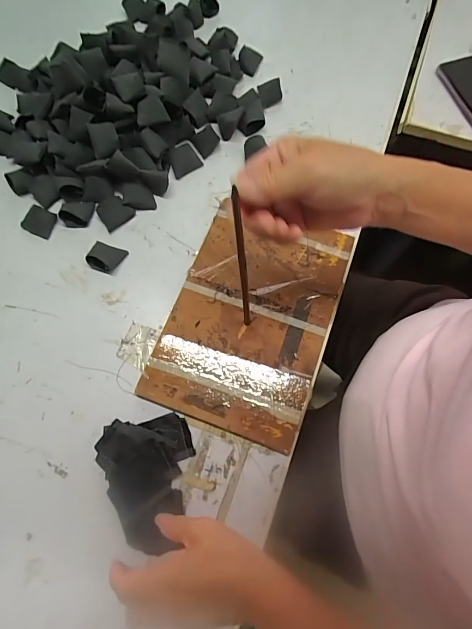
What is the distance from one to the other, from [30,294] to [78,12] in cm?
77.2

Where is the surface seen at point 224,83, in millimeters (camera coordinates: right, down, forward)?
(-17, -338, 511)

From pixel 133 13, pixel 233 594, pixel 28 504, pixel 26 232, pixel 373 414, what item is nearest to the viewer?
pixel 233 594

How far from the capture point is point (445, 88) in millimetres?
525

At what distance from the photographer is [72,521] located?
350 millimetres

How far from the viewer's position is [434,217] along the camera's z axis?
26.9cm

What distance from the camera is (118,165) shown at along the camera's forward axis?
0.44m

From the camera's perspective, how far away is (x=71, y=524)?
349mm

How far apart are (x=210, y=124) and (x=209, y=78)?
0.07 metres

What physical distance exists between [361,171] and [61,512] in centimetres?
41.3

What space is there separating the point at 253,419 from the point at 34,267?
0.34 metres

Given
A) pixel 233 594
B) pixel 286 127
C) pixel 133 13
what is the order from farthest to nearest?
pixel 133 13
pixel 286 127
pixel 233 594

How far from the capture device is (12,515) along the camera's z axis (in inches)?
14.03

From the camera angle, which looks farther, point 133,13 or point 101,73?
point 133,13

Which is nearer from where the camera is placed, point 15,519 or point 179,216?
point 15,519

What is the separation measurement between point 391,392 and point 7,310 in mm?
443

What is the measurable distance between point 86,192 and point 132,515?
0.40 m

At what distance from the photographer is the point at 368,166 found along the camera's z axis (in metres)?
0.24

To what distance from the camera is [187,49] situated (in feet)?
1.63

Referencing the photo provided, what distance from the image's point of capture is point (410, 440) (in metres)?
0.27

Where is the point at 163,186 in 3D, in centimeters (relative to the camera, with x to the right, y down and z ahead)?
(-9.6, -17.1, 46.6)

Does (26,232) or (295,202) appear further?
(26,232)

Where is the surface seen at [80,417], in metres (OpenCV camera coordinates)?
(-0.170, 0.113, 0.382)
